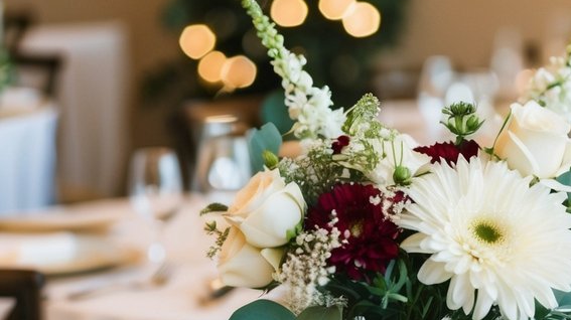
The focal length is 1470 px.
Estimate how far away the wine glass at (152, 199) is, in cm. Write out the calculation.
Opposite edges: (155, 147), (155, 265)
Physical size: about 21.8 cm
Size in pixels = 265 - 147 = 118 px
Distance from the camera = focal length * physical size / size in pixels = 1470 * 21.8 / 118 = 271.6 cm
